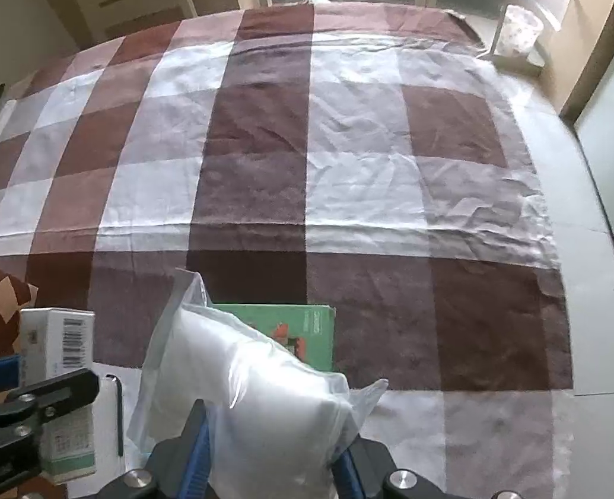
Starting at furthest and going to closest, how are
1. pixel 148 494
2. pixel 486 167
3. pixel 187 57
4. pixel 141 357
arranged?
pixel 187 57 → pixel 486 167 → pixel 141 357 → pixel 148 494

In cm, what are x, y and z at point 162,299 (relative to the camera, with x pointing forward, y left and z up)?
(29.1, 12.2, -4.0)

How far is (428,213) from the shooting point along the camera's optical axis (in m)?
0.305

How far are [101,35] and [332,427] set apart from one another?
1.401 metres

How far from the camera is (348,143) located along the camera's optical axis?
342mm

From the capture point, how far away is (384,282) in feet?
0.928

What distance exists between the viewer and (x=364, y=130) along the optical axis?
34.7cm

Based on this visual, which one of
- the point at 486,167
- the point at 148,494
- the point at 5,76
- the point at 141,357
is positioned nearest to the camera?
the point at 148,494

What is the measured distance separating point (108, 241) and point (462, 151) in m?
0.358

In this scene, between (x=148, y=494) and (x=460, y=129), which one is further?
(x=460, y=129)

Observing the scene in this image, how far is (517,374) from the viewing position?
0.245 meters

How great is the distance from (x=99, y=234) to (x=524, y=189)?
422mm

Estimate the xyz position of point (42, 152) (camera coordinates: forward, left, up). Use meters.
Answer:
(0.394, 0.352, 0.152)

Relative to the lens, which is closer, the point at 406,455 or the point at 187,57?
the point at 406,455

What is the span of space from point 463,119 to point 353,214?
0.578 ft

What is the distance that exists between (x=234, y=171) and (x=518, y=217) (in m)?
0.270

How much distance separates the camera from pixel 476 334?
10.27 inches

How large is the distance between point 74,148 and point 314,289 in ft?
1.163

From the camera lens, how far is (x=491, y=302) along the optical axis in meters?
0.270

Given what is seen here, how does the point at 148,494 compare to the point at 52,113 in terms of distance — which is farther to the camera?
the point at 52,113

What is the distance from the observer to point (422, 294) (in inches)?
10.91

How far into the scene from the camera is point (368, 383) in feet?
0.828

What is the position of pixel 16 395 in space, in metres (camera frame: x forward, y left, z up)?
(0.108, 0.122, -0.056)
